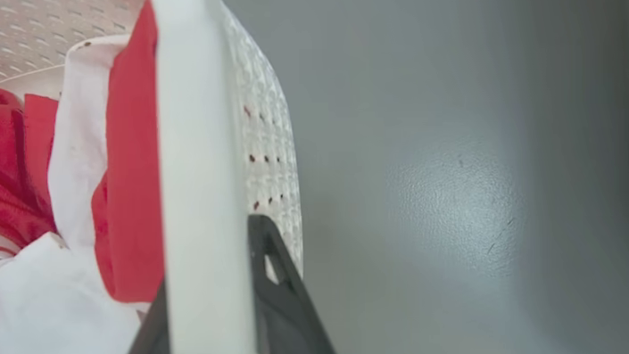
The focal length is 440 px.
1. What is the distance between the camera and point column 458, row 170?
27.8 centimeters
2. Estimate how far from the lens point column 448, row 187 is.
27.8 centimeters
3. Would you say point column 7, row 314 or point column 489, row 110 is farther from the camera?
Point column 489, row 110
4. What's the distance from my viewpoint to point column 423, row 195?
27.9 centimeters
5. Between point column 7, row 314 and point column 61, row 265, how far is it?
3.5 centimeters
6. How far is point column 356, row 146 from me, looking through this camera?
28.5 centimeters
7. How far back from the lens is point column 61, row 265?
16.3 centimeters
